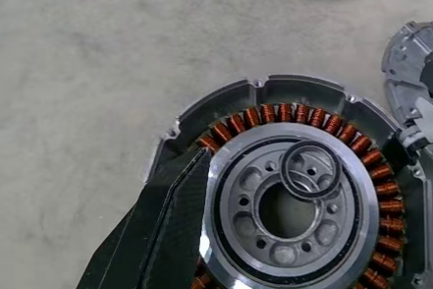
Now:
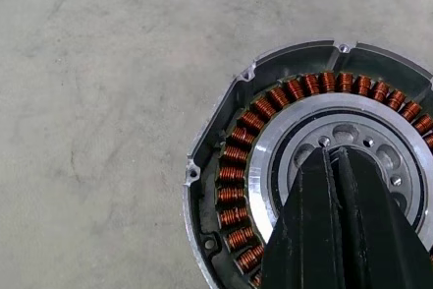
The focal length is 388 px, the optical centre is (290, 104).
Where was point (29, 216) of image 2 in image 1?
[2, 280]
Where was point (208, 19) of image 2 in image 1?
[165, 73]
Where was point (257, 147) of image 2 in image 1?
hidden
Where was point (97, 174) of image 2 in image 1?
[65, 232]
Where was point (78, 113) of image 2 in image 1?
[46, 177]
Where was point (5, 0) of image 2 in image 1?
out of view
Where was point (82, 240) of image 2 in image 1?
out of view
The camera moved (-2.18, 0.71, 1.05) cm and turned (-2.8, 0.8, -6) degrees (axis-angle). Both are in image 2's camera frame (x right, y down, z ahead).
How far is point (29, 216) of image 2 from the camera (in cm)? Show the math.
Match in image 1: (2, 280)
Lens distortion: too large to triangulate
Estimated depth ~ 11.3 cm
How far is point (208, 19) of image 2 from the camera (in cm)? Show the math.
Match in image 1: (165, 73)
Lens distortion: small
With the camera's turn undone = (165, 73) rotated by (2.8, -0.8, 6) degrees = (163, 40)
Shift in x = 163 - 208 = -45 px
Pixels from centre = 163 - 290 = -127 px
Depth = (focal length * move right - pixels from centre * move ahead) / shift = (388 * (-2.18) - (-127) * 1.05) / (-45) = (-845.84 - (-133.35)) / (-45) = -712.49 / (-45) = 15.8 cm
